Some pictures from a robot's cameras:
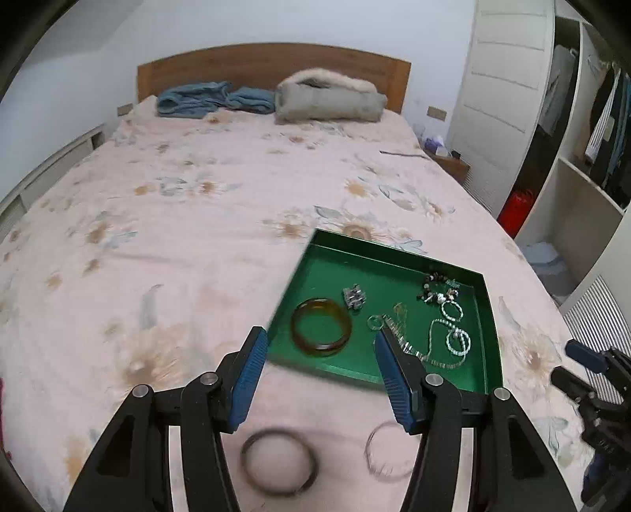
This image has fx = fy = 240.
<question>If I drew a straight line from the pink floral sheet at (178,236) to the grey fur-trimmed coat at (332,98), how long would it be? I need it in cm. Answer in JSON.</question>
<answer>{"value_cm": 97.0}</answer>
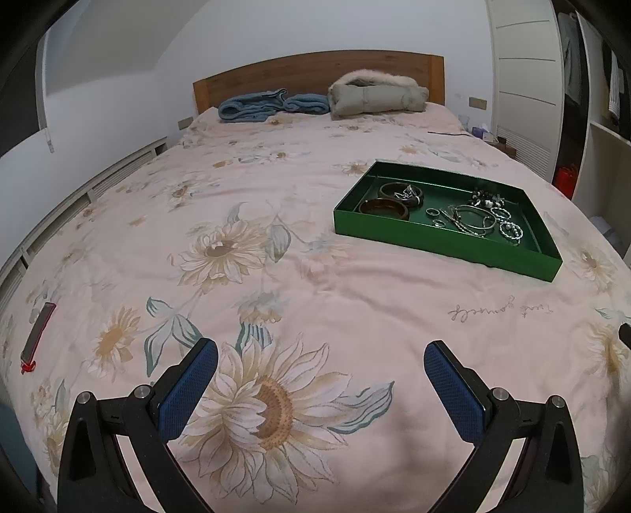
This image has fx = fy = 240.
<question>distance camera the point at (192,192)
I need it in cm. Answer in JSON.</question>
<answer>{"value_cm": 51.0}</answer>
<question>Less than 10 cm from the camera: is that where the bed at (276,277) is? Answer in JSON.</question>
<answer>{"value": false}</answer>
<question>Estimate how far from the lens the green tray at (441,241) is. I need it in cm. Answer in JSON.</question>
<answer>{"value_cm": 25.0}</answer>
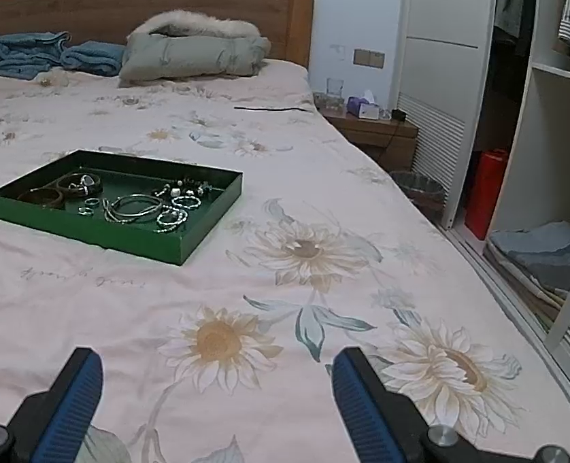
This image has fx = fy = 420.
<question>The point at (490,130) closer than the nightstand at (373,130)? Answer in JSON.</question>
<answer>{"value": true}</answer>
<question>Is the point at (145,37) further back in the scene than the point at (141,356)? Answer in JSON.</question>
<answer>{"value": true}</answer>
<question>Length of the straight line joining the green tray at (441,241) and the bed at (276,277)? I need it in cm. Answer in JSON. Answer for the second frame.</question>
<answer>{"value_cm": 18.8}</answer>
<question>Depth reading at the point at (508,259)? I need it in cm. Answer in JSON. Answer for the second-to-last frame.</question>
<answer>{"value_cm": 21.9}</answer>
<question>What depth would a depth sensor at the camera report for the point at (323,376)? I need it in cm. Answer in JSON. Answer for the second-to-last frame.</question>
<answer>{"value_cm": 16.9}</answer>
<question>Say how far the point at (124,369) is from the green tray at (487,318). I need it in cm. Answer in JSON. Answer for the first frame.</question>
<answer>{"value_cm": 50.9}</answer>
